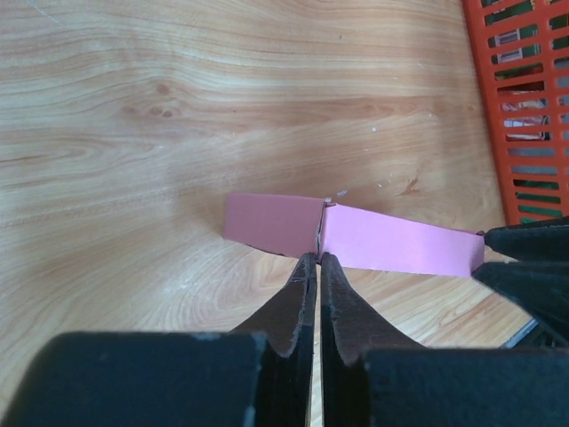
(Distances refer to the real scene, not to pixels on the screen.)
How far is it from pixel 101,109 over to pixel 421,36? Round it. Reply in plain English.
The distance is about 0.24 metres.
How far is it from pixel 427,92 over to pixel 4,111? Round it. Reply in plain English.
The distance is about 0.27 metres.
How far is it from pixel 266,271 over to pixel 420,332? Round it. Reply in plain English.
The distance is about 0.17 metres.
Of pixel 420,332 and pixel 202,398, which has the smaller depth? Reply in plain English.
Pixel 202,398, it seems.
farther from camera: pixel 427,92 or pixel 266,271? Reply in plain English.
Pixel 427,92 is the farther one.
